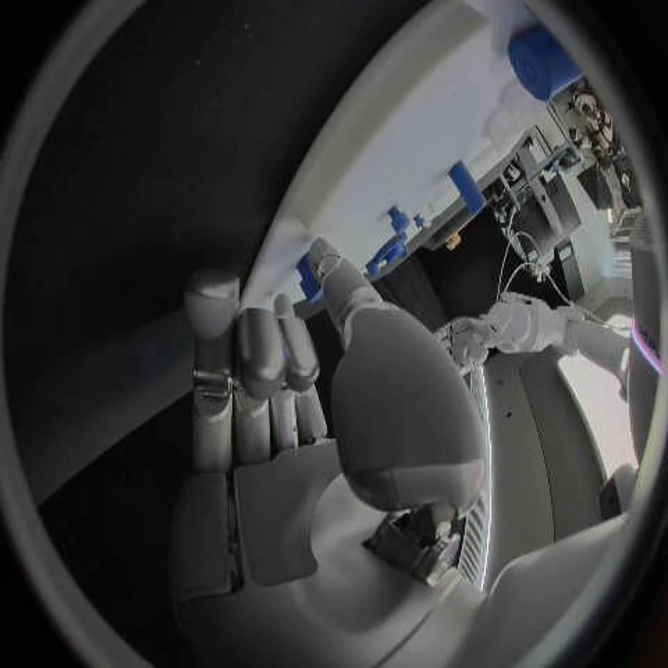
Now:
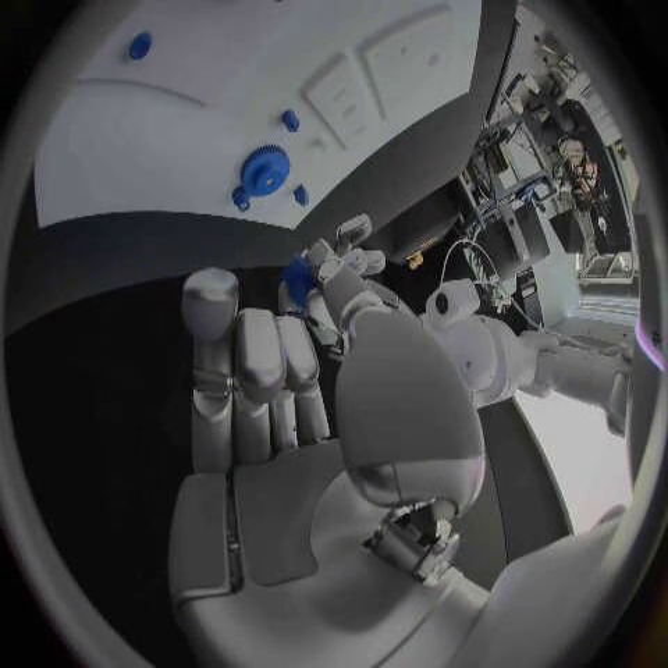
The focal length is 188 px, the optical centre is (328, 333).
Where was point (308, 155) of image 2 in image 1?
[409, 235]
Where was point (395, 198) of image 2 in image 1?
[447, 218]
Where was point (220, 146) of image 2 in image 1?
[369, 256]
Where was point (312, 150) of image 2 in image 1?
[412, 231]
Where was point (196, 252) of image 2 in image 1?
[318, 310]
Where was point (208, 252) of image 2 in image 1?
[325, 307]
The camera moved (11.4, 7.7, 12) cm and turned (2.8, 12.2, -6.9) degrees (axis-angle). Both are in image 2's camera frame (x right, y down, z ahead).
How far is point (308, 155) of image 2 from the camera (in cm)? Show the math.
Match in image 1: (409, 235)
Lens distortion: too large to triangulate
Depth by eye ≈ 20.0 cm
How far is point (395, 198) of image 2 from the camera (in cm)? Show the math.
Match in image 1: (447, 218)
Lens distortion: too large to triangulate
Depth by eye ≈ 46.5 cm
